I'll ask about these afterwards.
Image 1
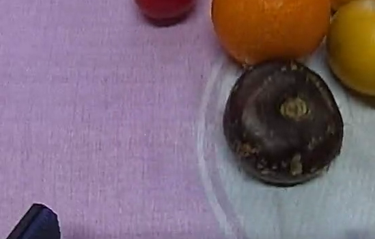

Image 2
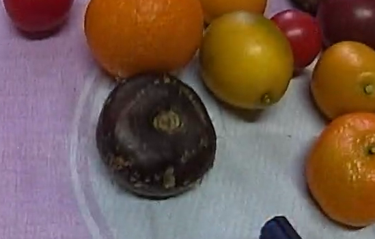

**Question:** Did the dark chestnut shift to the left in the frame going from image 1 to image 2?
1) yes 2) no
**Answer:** 1) yes

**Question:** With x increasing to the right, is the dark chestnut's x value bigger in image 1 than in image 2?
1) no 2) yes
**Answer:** 2) yes

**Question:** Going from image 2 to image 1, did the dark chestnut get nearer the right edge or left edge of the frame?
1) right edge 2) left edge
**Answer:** 1) right edge

